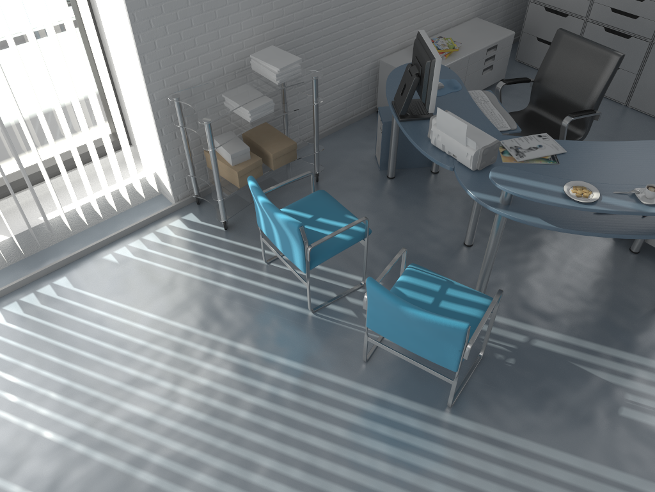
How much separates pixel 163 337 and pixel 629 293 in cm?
273

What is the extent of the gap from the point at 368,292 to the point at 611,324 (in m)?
1.59

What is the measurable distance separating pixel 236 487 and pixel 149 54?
2.36 metres

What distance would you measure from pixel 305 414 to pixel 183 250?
4.67ft

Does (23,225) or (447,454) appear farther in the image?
(23,225)

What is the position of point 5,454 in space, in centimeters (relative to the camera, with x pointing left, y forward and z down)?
(152, 268, 98)

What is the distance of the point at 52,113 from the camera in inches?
143

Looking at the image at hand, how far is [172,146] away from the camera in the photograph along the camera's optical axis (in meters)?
3.67

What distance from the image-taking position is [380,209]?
3939 millimetres

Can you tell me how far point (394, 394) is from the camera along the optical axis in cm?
290

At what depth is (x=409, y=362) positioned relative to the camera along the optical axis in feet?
9.96

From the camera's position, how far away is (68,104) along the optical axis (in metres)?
3.67

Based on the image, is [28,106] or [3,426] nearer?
[3,426]

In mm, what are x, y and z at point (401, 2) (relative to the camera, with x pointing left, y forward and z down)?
(-573, 4400, -1883)

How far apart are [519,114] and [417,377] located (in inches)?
84.2

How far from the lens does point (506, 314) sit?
327 cm

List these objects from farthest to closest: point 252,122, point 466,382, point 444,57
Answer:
point 444,57
point 252,122
point 466,382

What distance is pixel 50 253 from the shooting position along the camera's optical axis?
11.9ft

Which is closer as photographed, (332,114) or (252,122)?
(252,122)

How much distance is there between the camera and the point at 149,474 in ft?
8.55

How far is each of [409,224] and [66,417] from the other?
232 centimetres

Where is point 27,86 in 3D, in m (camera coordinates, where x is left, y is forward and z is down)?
(1.60, 3.01, -0.84)

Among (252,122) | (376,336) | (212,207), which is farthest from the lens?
(212,207)
